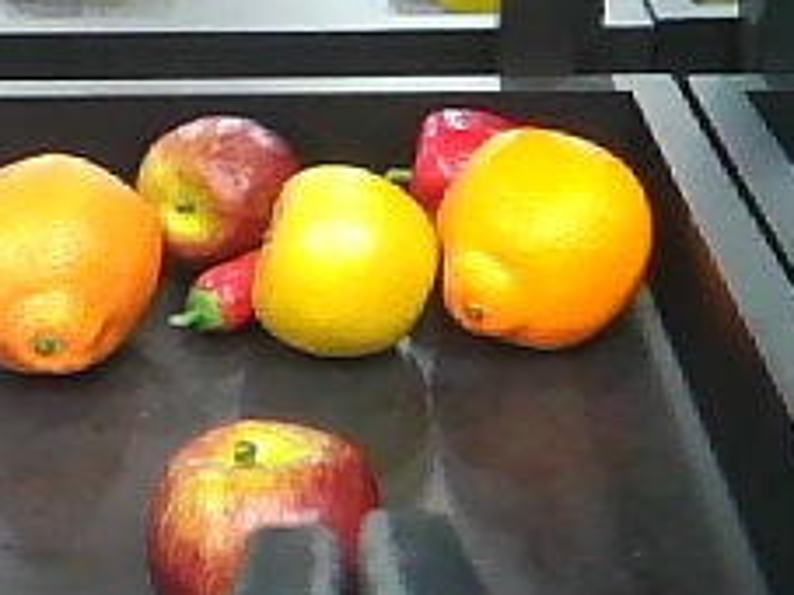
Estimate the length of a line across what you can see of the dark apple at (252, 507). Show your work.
True span ≈ 7.2 cm
Edge pixels: (151, 562), (361, 450)
Span in the image = √((361 − 151)² + (562 − 450)²) = 238 px
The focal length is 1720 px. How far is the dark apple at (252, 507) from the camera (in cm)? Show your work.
Distance from the camera = focal length × true span ÷ span in the image = 1720 × 7.2 ÷ 238 = 52.0 cm
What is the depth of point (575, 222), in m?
0.714
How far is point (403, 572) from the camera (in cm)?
10.7
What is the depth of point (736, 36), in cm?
96.5
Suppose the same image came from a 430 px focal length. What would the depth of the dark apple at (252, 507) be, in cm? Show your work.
Distance from the camera = focal length × true span ÷ span in the image = 430 × 7.2 ÷ 238 = 13.0 cm
